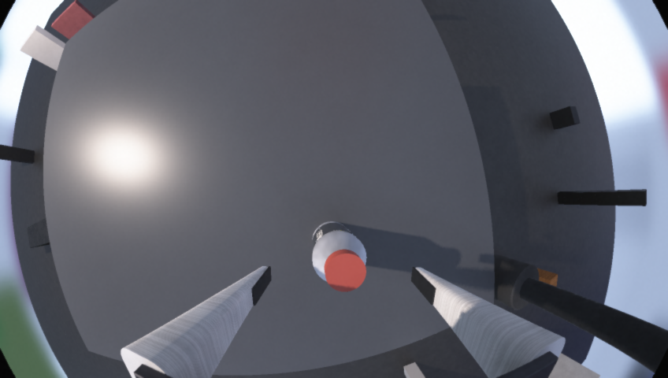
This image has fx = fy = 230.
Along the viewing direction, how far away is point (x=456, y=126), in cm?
~30.2cm
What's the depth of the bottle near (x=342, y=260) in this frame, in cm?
~15.8cm
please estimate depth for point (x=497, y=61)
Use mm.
~1378mm
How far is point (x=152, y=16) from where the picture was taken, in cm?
~25.8cm
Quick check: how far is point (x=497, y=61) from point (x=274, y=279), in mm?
~2176mm
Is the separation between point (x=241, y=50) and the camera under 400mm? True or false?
true
